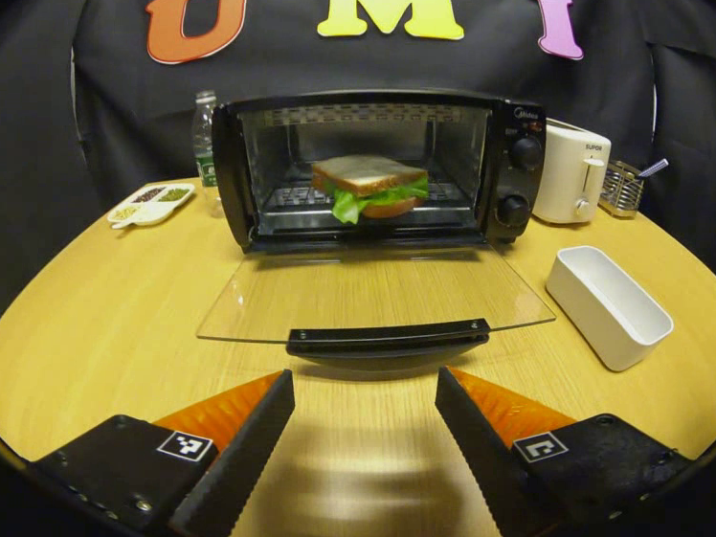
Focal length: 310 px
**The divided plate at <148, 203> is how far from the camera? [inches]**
17.1 inches.

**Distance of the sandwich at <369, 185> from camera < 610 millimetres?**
Yep.

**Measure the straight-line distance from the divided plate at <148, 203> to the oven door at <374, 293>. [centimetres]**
44.1 centimetres.

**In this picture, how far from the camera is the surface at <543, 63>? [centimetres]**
47.6 centimetres.

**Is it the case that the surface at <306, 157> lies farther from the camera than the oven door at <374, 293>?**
Yep.

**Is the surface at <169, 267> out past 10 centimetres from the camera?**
Yep.

